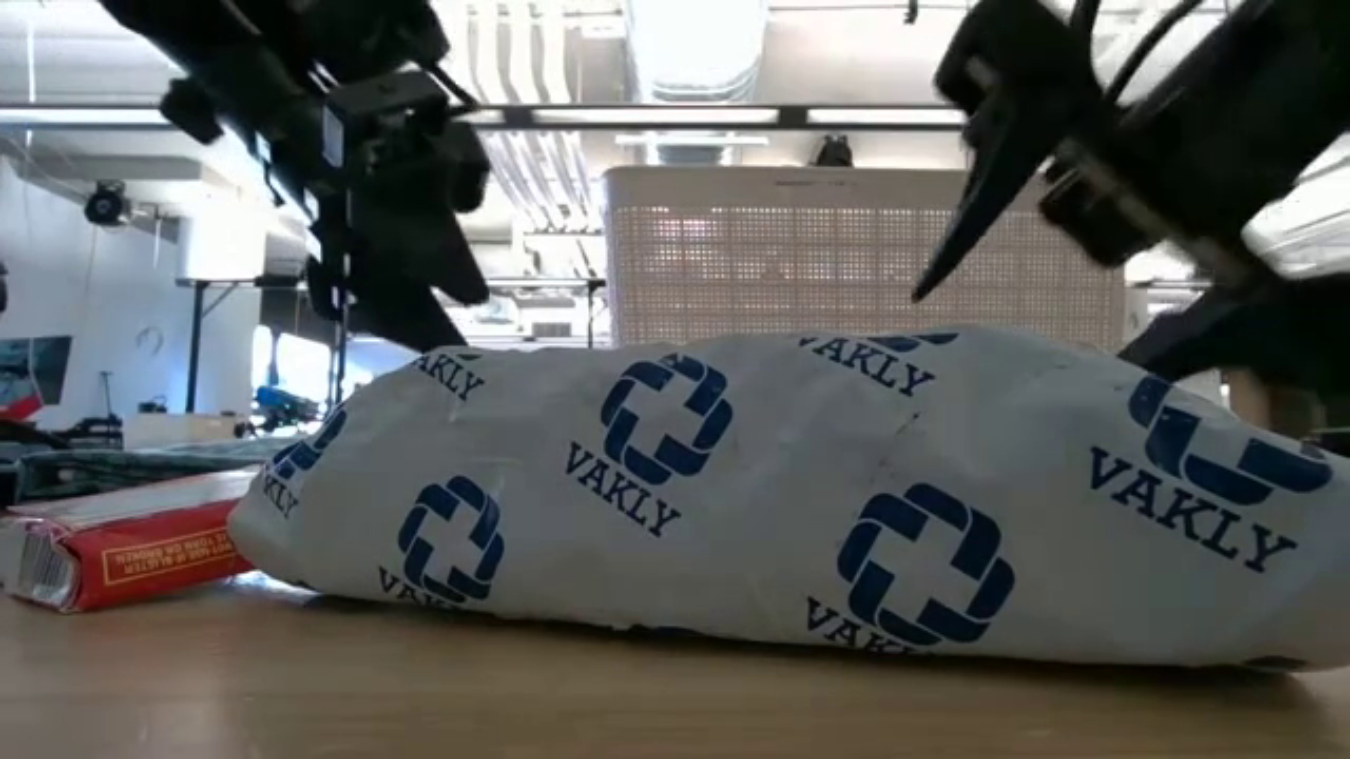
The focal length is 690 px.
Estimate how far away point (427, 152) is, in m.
0.332
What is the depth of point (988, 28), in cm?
23.2
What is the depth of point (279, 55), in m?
0.374
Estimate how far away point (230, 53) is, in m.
0.366
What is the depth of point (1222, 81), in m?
0.228
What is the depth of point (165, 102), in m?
0.374
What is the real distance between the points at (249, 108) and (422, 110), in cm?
10.0
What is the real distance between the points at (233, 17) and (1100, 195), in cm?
46.1
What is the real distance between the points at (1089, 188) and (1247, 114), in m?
0.080
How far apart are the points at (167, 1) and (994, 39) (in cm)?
40.1
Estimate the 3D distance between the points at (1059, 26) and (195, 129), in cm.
43.4
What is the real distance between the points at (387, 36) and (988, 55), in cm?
31.2
